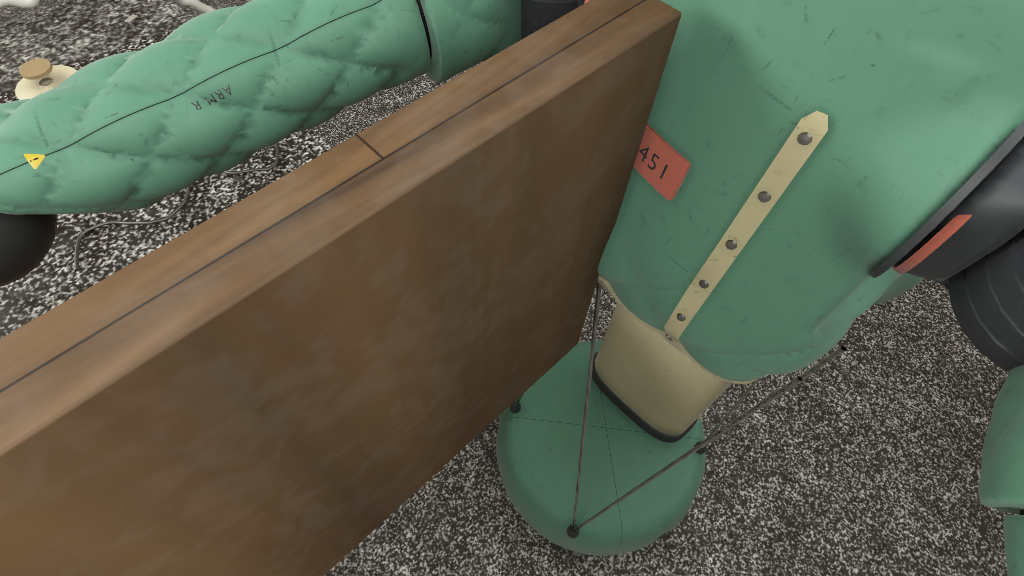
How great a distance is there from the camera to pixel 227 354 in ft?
0.868

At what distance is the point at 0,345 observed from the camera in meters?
0.231

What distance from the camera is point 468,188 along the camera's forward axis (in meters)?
0.322

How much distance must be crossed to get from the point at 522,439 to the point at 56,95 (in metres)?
1.137

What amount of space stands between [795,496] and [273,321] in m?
1.629

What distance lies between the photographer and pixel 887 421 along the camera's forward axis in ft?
5.410

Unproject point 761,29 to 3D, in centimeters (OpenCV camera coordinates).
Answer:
(16.4, -17.0, 37.1)

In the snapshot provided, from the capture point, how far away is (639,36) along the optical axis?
355 mm

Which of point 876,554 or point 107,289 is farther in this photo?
point 876,554

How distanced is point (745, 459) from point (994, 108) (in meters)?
1.430

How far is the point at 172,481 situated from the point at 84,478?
54mm

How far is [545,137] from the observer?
0.347m

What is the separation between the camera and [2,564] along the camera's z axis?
24.8 centimetres

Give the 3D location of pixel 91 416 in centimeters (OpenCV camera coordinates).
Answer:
(-17.0, 5.2, 22.9)

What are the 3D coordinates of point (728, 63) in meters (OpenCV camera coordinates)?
(0.153, -0.158, 0.398)

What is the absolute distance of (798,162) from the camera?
399mm

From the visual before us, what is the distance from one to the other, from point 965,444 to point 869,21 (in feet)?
5.898

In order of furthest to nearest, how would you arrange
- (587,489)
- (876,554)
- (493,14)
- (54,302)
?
(876,554), (587,489), (54,302), (493,14)

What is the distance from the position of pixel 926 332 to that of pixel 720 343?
5.550 feet

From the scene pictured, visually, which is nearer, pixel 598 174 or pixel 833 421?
pixel 598 174

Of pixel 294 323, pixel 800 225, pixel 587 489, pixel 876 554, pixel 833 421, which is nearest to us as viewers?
pixel 294 323

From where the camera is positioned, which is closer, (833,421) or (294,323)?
(294,323)

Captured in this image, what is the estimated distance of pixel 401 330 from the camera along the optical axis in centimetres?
37.7
